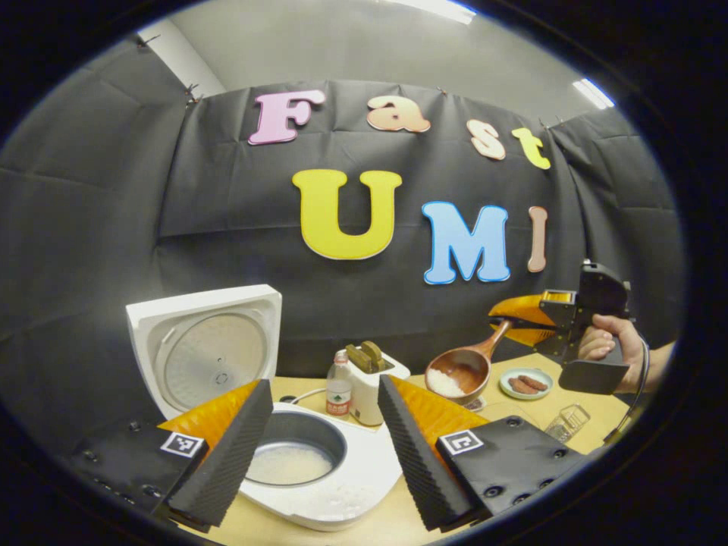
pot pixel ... (294, 459)
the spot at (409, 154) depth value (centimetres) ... 78.0
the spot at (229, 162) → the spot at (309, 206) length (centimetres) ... 35.7
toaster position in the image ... (371, 381)
